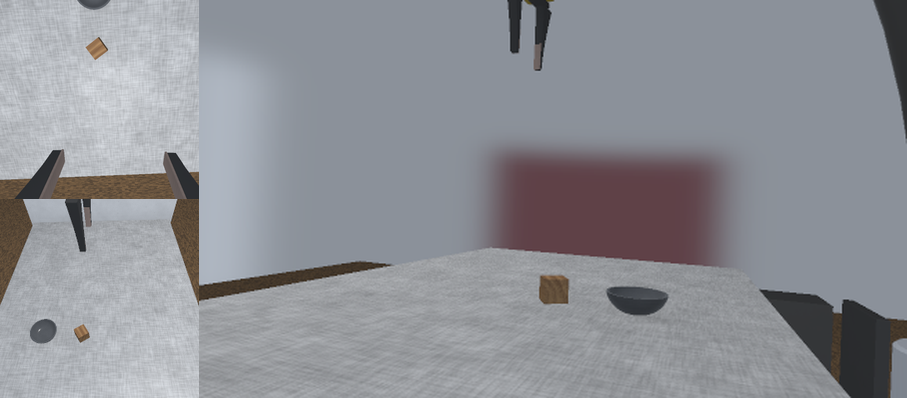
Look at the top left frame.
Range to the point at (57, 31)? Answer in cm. around 40.3 cm
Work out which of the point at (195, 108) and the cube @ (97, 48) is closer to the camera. the cube @ (97, 48)
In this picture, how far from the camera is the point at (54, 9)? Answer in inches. around 15.2 in
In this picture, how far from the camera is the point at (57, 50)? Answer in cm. around 41.8 cm
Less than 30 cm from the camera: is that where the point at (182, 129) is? nope
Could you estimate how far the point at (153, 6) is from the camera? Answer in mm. around 367 mm
